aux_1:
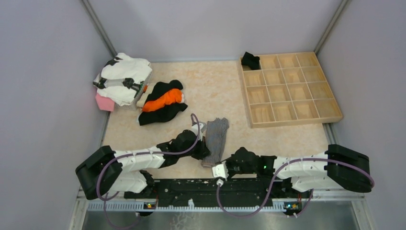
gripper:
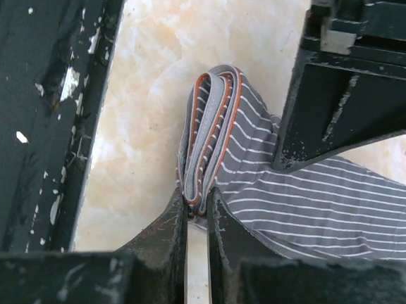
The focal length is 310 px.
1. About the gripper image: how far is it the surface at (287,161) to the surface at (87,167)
About 11 centimetres.
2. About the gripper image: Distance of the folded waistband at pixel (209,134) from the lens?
Somewhere near 14 centimetres.
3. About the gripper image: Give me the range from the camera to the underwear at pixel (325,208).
That's 22 centimetres.
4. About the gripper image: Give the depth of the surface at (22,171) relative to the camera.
Around 15 centimetres.
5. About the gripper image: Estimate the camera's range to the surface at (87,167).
The surface at (87,167) sits about 16 centimetres away.
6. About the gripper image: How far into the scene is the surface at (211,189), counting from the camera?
About 14 centimetres.
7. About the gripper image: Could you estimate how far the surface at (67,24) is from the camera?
I'd estimate 16 centimetres.
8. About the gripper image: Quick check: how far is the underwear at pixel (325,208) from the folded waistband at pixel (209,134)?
I get 13 centimetres.
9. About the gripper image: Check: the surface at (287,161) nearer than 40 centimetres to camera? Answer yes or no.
yes
